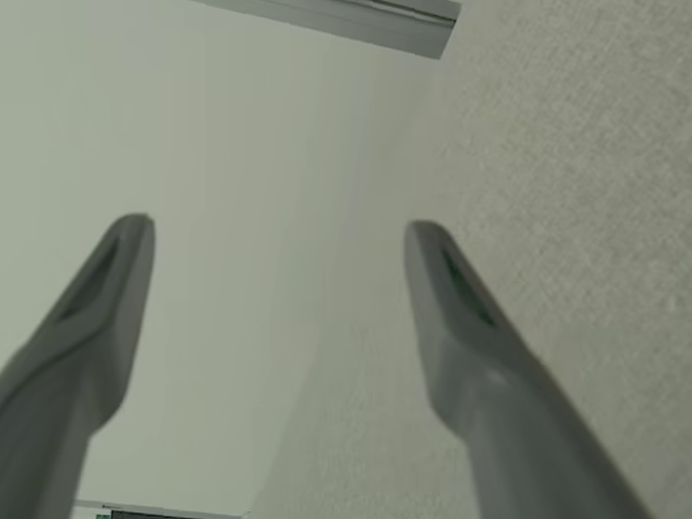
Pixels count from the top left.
distance camera pixel (563,351)
Give it in cm.
22.8 cm.
Which is farther out, pixel (569,289) or pixel (266,430)?
Pixel (266,430).
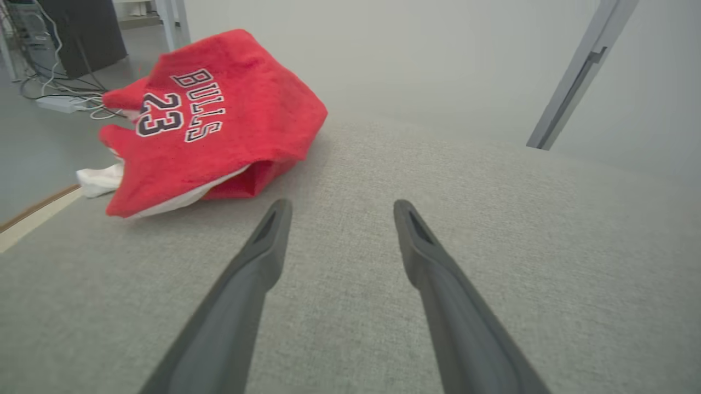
distance camera pixel (329,293)
Give it in cm.
17.9 cm.
Which is farther out, pixel (207,159) or pixel (578,68)?
Pixel (578,68).
